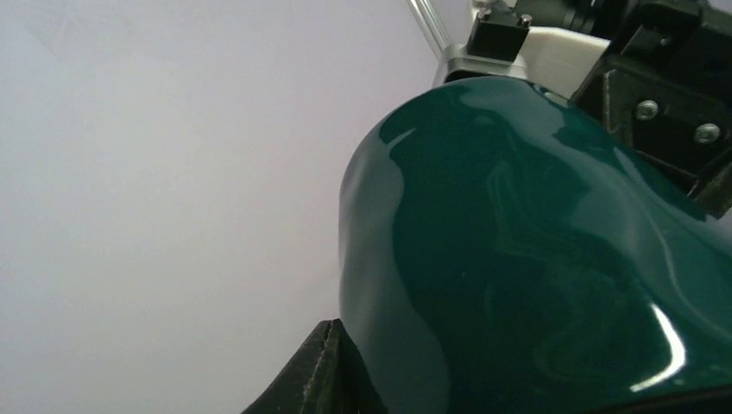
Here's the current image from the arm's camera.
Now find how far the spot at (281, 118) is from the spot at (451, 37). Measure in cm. I get 41.1 cm.
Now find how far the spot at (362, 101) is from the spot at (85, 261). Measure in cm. I get 42.1 cm.
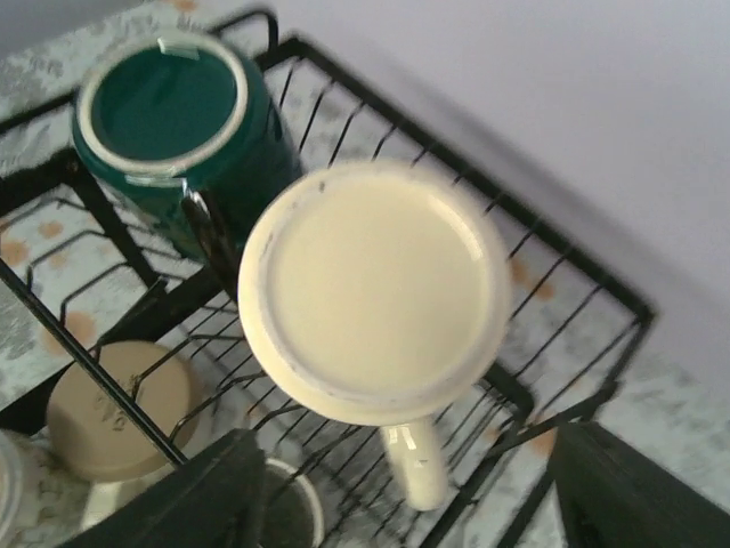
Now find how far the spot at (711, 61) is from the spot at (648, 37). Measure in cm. I get 4.3 cm.
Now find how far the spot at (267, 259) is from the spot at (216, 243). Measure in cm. I get 4.7 cm.
